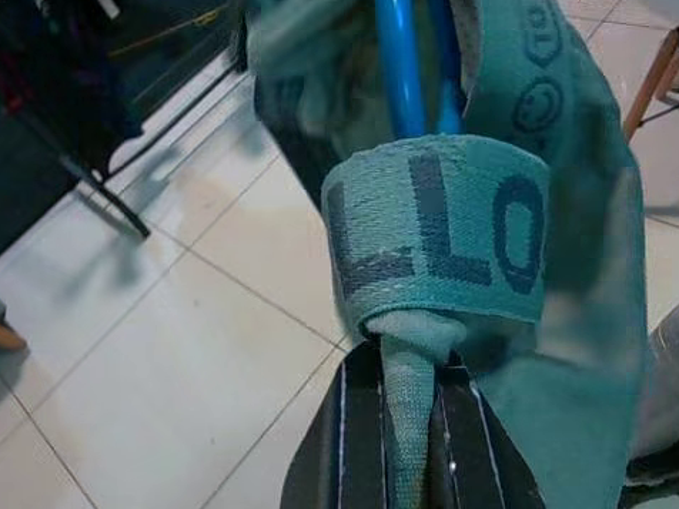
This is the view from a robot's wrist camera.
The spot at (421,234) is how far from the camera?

Depth: 0.092 meters.

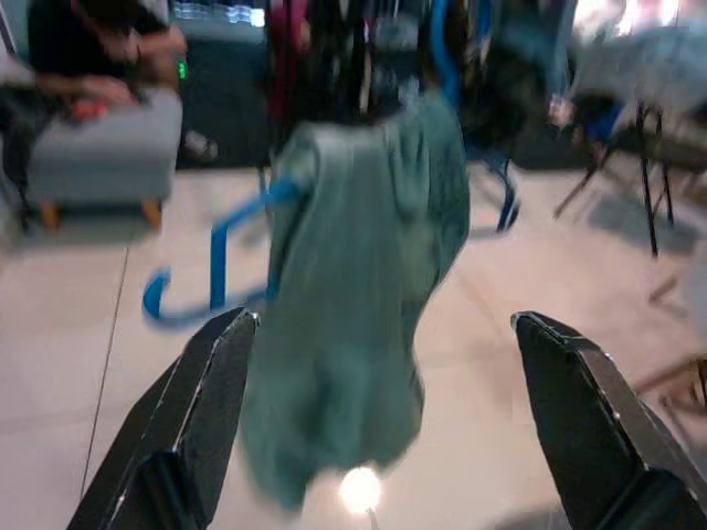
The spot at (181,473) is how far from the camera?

Depth: 0.067 meters.

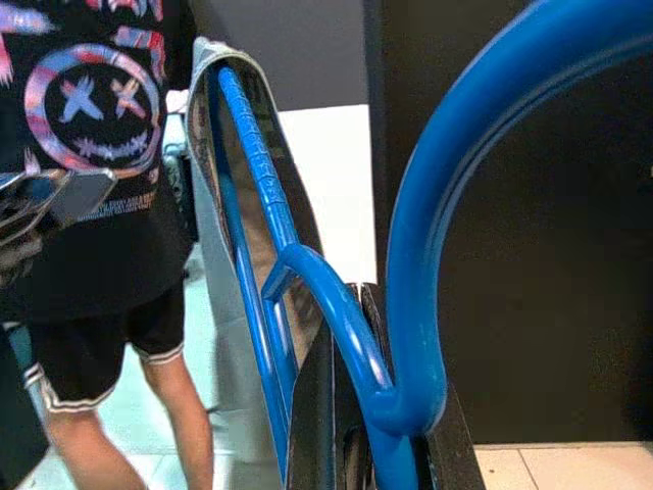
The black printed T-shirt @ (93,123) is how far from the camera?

Depth: 0.525 meters.

